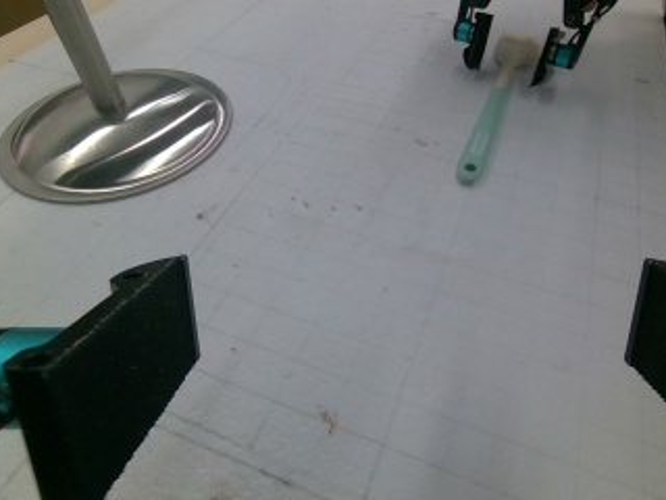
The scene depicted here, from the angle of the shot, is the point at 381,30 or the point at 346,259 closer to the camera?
the point at 346,259

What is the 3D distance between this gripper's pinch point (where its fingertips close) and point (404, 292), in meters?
0.108

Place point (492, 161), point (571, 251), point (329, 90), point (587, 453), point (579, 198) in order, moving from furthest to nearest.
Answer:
point (329, 90) > point (492, 161) > point (579, 198) > point (571, 251) > point (587, 453)

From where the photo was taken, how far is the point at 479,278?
22.2cm

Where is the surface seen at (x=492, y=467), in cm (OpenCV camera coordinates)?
(6.0, 8.2, 16.6)

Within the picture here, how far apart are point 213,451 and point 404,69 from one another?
30.2cm

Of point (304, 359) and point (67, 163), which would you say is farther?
point (67, 163)

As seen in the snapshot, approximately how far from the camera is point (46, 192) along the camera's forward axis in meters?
0.272

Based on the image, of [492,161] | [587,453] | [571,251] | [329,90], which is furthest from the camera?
[329,90]

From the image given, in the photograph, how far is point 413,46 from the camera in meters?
0.380

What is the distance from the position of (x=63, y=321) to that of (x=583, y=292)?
0.248m

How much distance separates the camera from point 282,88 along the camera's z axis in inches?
13.49

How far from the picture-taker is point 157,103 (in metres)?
0.318

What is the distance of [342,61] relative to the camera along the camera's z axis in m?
0.366

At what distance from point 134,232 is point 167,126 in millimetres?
87

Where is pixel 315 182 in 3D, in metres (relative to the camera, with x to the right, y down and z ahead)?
(-0.010, -0.041, 0.273)

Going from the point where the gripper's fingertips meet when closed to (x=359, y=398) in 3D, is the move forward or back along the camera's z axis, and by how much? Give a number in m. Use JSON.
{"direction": "forward", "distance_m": 0.073}

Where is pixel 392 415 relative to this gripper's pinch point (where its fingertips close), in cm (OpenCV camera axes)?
(0.6, 5.9, 6.8)

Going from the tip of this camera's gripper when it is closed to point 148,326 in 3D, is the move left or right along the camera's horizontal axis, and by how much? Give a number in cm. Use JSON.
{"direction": "left", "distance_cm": 4.9}

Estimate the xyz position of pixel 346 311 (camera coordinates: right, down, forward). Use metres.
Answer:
(0.007, 0.029, 0.213)

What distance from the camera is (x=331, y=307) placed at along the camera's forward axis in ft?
0.706

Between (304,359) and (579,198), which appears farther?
(579,198)

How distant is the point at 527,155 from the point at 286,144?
0.156m

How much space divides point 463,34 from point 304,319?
0.824 feet

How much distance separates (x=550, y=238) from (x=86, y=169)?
0.886 ft

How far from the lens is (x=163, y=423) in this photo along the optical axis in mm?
184

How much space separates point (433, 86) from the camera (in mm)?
337
